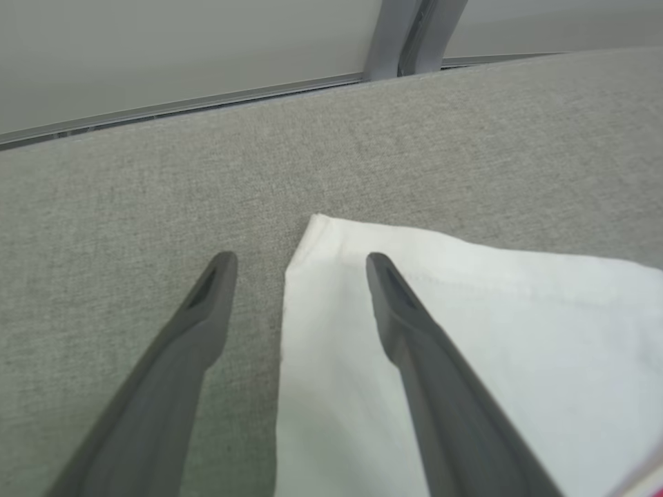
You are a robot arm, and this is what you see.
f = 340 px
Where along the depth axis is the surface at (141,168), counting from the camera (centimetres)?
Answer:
The estimated depth of the surface at (141,168) from the camera is 13.8 cm.
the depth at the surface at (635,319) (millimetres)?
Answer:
The surface at (635,319) has a depth from the camera of 118 mm.
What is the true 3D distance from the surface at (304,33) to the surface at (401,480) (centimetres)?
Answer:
In the real scene, the surface at (304,33) and the surface at (401,480) are separated by 42.0 cm, point to point.
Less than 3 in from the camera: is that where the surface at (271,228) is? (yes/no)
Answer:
No
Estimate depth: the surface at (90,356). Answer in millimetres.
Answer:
Measured from the camera, the surface at (90,356) is 110 mm away.
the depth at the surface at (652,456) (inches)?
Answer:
The surface at (652,456) lies at roughly 4.1 in from the camera.
